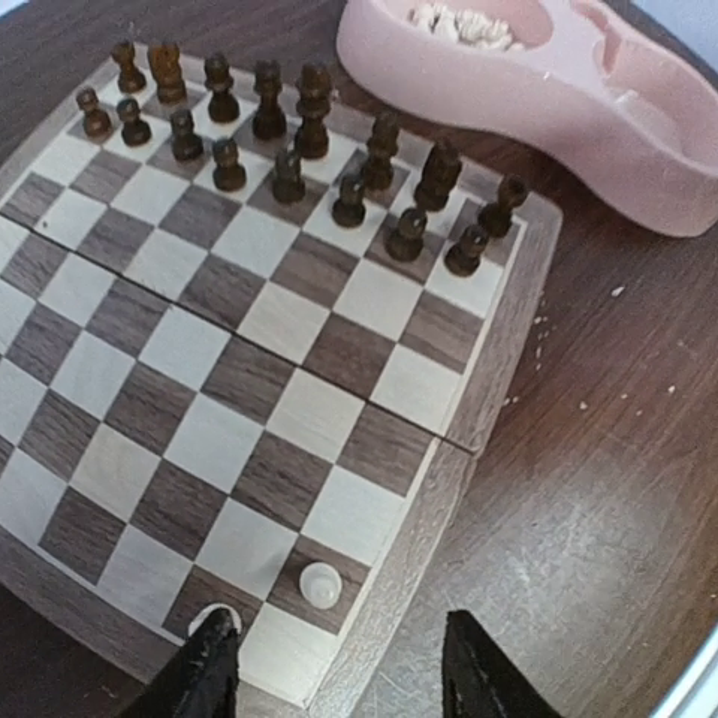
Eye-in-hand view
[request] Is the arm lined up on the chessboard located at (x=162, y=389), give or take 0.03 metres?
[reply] Nope
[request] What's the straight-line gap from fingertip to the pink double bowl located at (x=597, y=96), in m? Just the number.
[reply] 0.300
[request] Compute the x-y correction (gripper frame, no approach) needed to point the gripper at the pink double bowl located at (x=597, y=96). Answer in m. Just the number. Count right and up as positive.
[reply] [0.149, 0.137]
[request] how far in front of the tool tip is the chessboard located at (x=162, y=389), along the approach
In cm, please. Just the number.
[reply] 11.2
